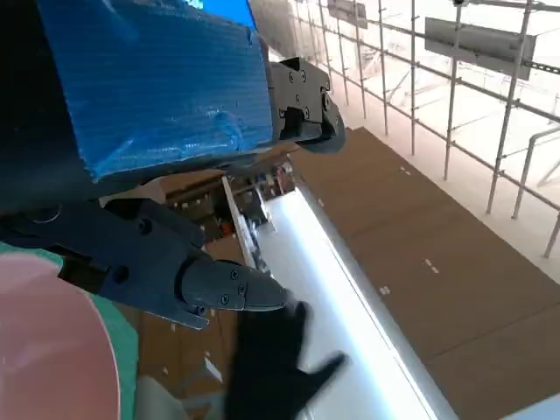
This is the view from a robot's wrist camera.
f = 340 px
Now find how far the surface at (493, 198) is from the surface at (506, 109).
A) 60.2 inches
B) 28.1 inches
B)
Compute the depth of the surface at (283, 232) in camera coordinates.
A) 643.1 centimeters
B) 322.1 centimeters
B)
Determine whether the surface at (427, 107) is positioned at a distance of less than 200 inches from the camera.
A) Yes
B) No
A)
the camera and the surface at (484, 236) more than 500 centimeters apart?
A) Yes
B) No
B)
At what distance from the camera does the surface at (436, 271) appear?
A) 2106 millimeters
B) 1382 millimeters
A)
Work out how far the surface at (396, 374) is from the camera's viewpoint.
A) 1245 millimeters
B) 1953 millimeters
B)
